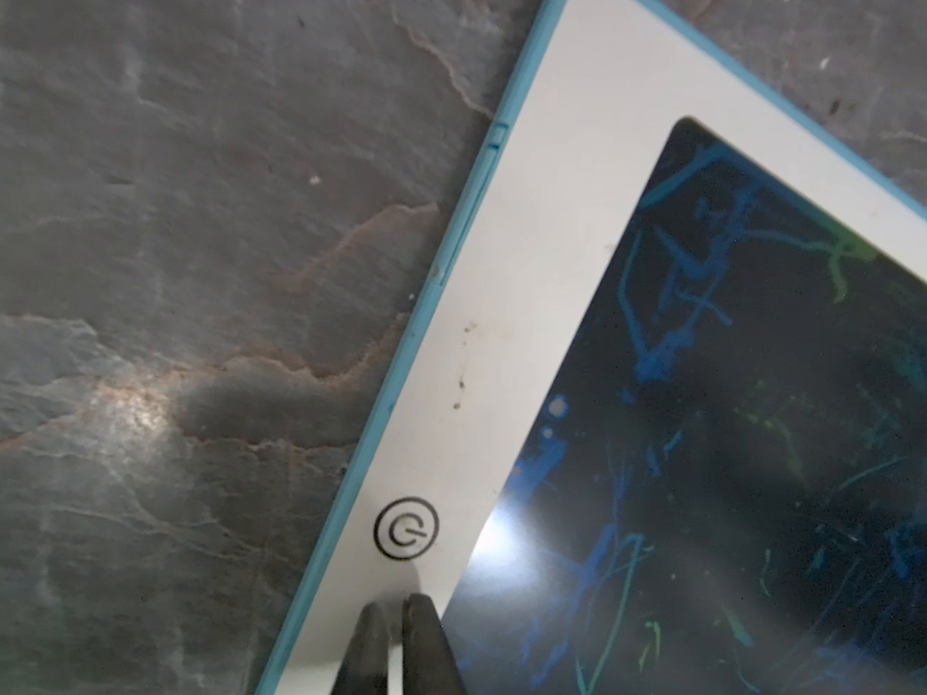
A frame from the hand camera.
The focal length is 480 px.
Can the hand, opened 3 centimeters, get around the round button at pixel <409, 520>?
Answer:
yes
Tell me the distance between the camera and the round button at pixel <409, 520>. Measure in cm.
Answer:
9.3 centimeters
